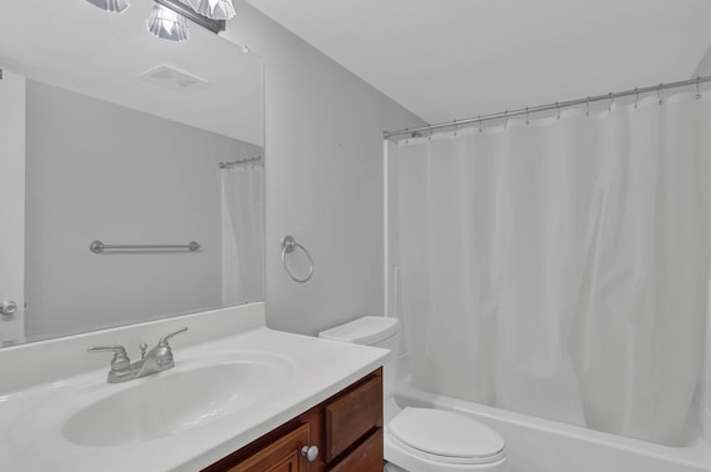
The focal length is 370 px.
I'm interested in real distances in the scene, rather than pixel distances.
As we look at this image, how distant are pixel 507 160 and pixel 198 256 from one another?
60.3 inches

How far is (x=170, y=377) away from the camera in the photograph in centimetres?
95

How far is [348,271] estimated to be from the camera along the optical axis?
1.99m

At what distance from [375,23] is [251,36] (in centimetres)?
52

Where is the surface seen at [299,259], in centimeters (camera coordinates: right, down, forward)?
(-25, 10, 166)

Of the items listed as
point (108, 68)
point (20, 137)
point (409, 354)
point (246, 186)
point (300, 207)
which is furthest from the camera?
point (409, 354)

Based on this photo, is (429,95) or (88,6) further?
(429,95)

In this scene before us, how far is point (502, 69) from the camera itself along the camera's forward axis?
1970 millimetres

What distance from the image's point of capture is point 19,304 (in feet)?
2.92

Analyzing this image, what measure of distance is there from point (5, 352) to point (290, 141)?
1.13 metres

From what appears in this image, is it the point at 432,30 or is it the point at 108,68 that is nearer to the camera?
the point at 108,68

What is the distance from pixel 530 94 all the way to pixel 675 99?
3.14 ft

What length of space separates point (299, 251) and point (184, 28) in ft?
3.05

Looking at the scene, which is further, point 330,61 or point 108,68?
point 330,61

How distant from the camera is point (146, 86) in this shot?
1.12 metres

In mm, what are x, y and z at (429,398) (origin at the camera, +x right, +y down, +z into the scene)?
(413, 905, 2032)

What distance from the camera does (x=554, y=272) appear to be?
5.78 feet

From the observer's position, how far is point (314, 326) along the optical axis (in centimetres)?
174

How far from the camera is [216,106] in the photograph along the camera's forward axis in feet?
4.37

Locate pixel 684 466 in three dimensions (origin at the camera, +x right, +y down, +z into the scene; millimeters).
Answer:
(1320, 924, 1427)

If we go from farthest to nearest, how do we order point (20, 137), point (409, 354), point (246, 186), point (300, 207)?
1. point (409, 354)
2. point (300, 207)
3. point (246, 186)
4. point (20, 137)

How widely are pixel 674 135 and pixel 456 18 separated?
1.06 m

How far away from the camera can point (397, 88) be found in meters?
2.22
